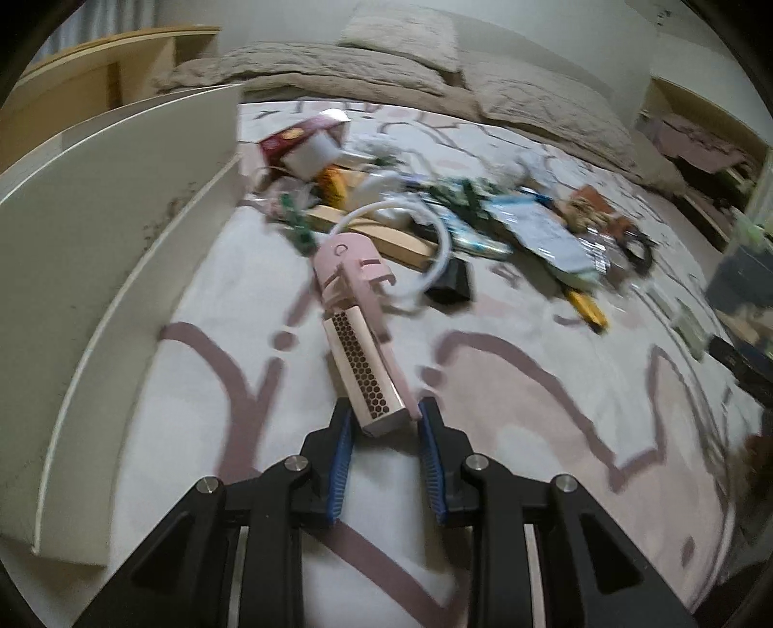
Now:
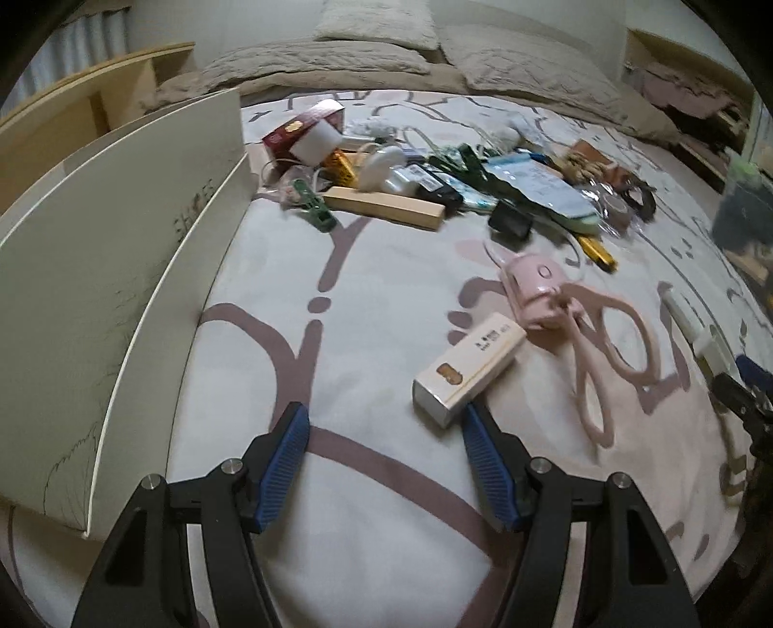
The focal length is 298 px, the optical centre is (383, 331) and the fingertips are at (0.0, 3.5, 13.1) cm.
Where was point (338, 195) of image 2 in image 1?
[325, 216]
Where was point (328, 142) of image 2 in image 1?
[324, 155]
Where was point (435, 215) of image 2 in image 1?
[422, 253]
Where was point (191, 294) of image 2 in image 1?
[153, 309]
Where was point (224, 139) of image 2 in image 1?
[217, 138]
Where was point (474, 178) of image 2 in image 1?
[472, 214]
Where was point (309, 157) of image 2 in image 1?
[301, 170]
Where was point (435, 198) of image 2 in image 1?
[426, 233]
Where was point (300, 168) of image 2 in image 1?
[290, 180]
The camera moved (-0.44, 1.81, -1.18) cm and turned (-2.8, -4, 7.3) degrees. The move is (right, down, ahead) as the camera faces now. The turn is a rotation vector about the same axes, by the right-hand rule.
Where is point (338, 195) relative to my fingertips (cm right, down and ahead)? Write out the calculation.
Same point in image 1: (325, 216)
Lens distortion: too large to triangulate
Depth by eye ≈ 21.9 cm
Right of the camera ≈ -3.5 cm
Down from the camera ≈ -10.9 cm
Offset = (right, down, depth) - fingertips = (-3.5, -10.9, 21.9) - (0.0, 3.5, 13.1) = (-3.5, -14.4, 8.8) cm
Would closing now pinch that exact spot? no
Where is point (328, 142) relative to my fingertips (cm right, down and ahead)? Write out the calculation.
Same point in image 1: (324, 155)
Lens distortion: too large to triangulate
Depth by eye ≈ 22.1 cm
Right of the camera ≈ -4.8 cm
Down from the camera ≈ -16.7 cm
Offset = (right, down, depth) - fingertips = (-4.8, -16.7, 22.1) - (0.0, 3.5, 13.1) = (-4.8, -20.2, 9.0) cm
Would closing now pinch that exact spot? no
